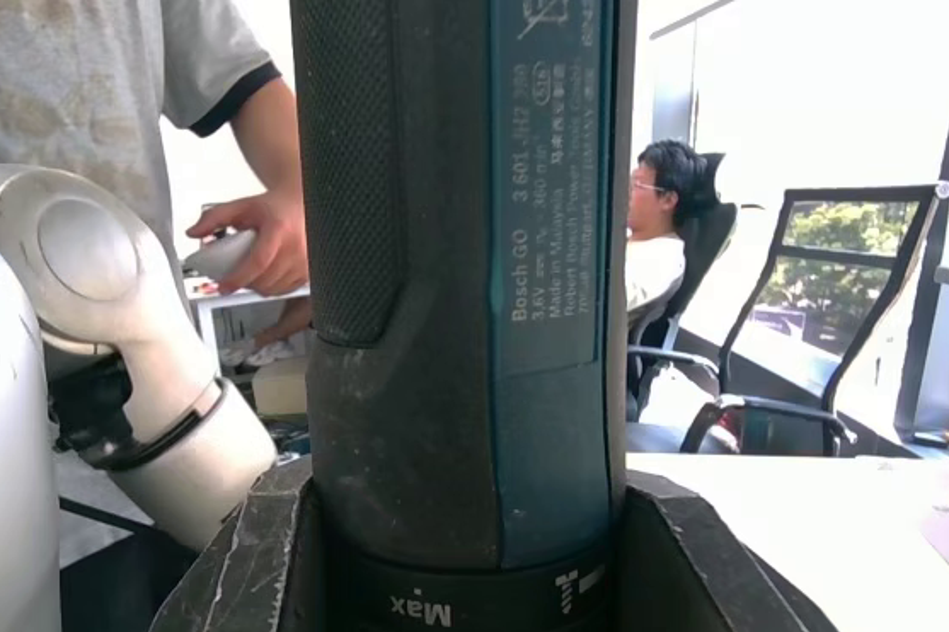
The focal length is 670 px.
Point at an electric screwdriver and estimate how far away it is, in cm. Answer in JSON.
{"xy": [465, 126], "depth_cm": 6.0}
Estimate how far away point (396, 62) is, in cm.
6.0
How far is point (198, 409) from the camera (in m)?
0.271
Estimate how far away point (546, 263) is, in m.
0.065
